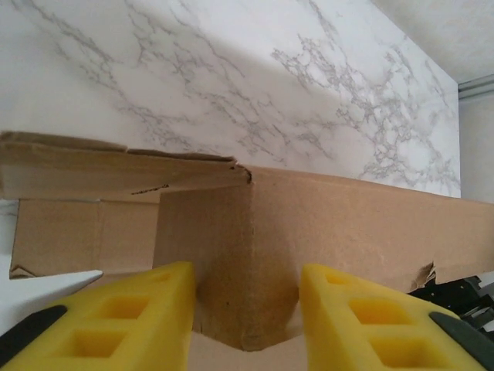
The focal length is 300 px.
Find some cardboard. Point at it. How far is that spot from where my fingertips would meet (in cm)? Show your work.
Where the fingertips would meet: pixel (249, 278), depth ≈ 9.5 cm
Cardboard: pixel (249, 223), depth ≈ 8.6 cm
Forward = object depth − fingertip depth = 8.6 − 9.5 = -0.9 cm
Right of the fingertips ≈ 0.0 cm
Down from the fingertips ≈ -1.9 cm
Distance = √(forward² + right² + down²) = √((-0.9)² + 0.0² + (-1.9)²) = 2.1 cm
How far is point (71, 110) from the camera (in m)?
0.198
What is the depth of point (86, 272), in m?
0.196
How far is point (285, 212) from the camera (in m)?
0.095
